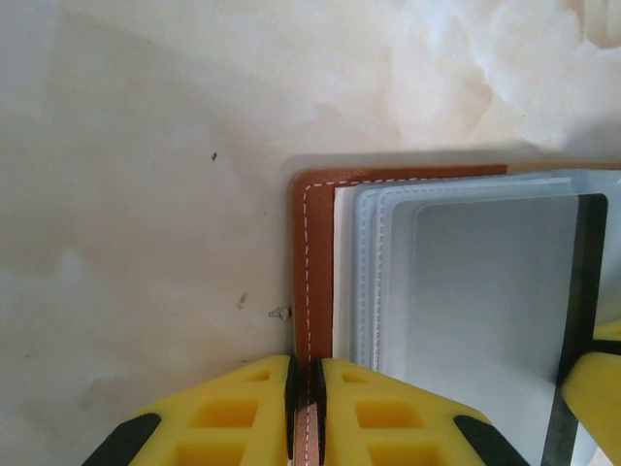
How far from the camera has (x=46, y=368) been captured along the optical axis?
74 millimetres

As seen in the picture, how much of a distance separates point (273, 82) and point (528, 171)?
0.076 metres

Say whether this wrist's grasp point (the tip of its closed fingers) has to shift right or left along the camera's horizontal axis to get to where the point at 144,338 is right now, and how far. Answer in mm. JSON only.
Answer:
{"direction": "left", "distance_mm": 34}

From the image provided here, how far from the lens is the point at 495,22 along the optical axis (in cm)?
9.2

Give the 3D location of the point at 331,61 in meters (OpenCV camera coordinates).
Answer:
(0.006, -0.037, 0.080)

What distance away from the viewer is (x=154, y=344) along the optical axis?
8.1 centimetres

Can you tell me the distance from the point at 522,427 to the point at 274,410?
96 millimetres

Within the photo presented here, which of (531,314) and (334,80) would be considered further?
(531,314)

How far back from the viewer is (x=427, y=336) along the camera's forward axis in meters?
0.098

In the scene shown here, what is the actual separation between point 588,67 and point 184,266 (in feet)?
0.397

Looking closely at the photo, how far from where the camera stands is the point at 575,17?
10.1 centimetres

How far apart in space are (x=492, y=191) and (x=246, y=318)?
0.067 m

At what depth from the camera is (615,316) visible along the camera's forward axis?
0.379 ft

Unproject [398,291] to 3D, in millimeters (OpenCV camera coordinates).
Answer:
(23, 13, 93)

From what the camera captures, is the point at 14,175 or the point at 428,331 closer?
the point at 14,175

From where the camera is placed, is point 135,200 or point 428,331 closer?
point 135,200

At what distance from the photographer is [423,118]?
0.091 meters

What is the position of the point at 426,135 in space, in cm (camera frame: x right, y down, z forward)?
(3.0, -2.5, 9.3)

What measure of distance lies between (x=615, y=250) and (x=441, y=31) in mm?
81

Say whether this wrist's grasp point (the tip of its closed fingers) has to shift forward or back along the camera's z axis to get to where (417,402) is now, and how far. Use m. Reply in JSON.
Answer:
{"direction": "back", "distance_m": 0.025}

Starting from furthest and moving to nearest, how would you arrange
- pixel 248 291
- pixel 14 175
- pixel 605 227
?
pixel 605 227
pixel 248 291
pixel 14 175

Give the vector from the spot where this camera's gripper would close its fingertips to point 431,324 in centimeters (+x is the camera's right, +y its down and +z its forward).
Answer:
(3.2, -1.2, 0.4)

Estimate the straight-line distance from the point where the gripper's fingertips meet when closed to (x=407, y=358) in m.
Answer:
0.026

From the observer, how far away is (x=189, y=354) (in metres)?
0.084

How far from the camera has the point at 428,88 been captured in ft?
0.295

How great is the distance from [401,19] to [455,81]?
20 millimetres

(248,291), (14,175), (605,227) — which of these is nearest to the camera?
(14,175)
